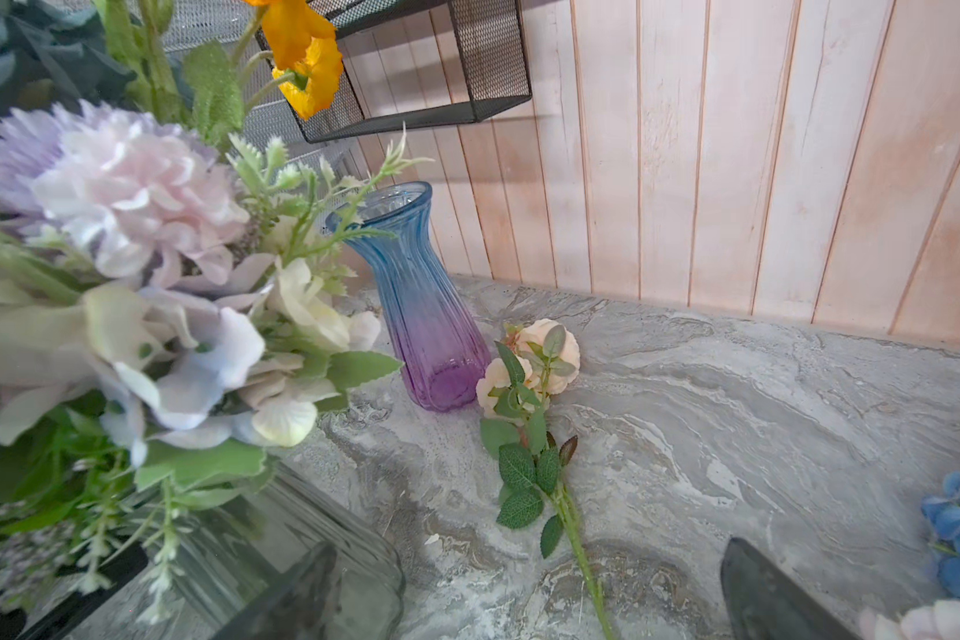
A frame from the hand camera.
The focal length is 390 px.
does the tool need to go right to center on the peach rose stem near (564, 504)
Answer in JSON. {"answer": true}
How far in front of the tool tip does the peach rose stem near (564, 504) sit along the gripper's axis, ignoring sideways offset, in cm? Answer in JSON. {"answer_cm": 16.6}
